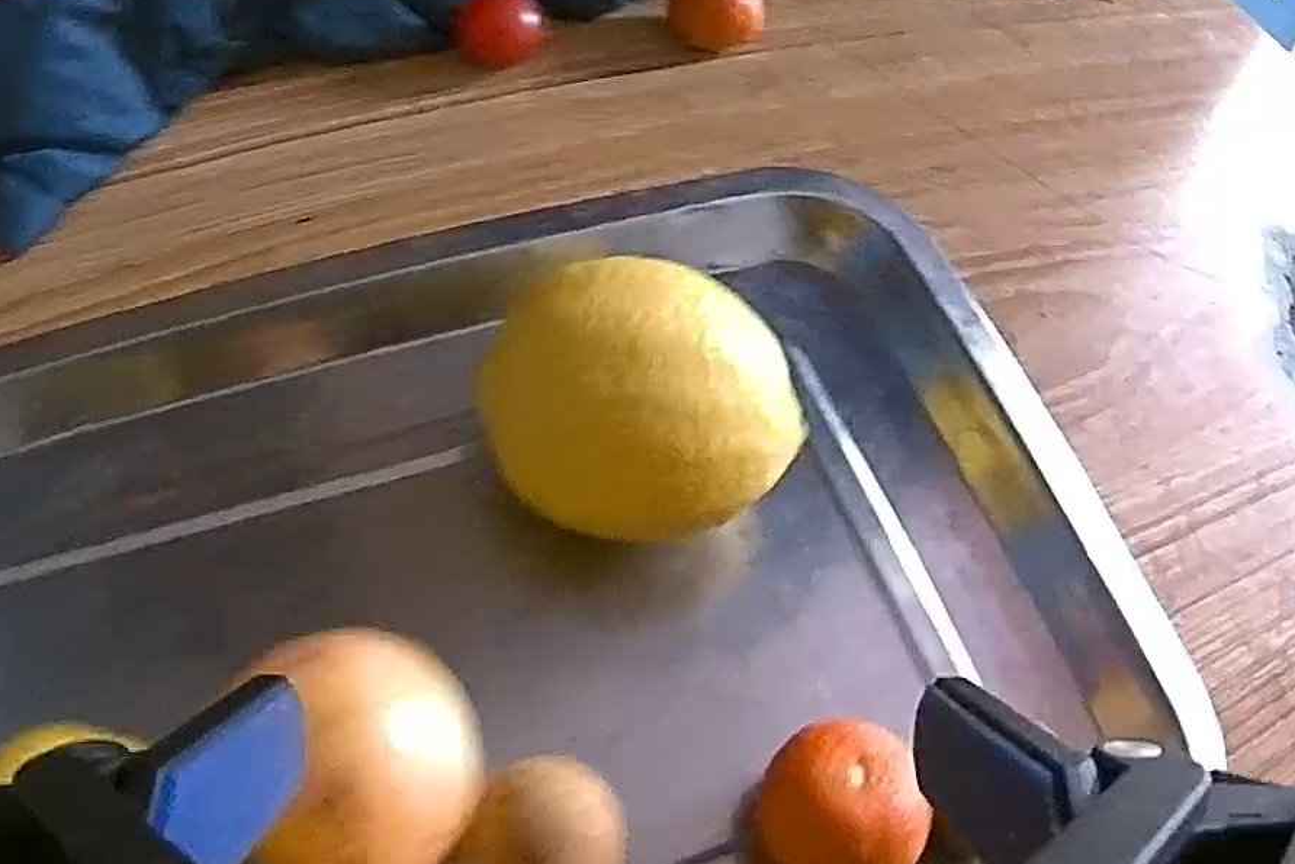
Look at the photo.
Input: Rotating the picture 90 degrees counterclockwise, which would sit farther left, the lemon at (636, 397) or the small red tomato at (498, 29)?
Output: the small red tomato
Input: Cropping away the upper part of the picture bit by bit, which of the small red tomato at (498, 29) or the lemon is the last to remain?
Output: the lemon
